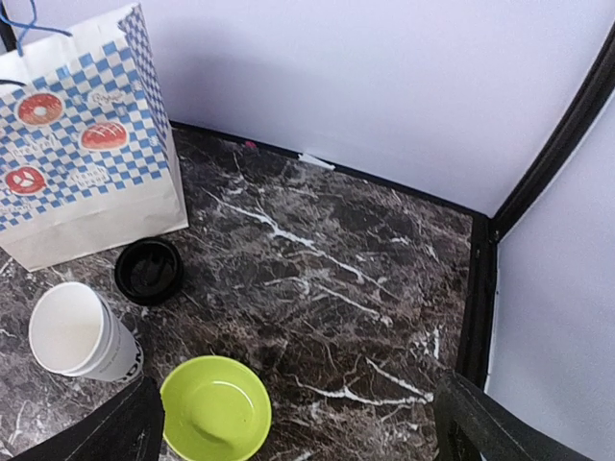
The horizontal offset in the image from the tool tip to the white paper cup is 20.6 cm left.
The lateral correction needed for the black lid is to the left.
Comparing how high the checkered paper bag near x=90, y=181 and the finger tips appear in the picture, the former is higher.
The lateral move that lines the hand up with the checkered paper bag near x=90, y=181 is 24.5 cm left.
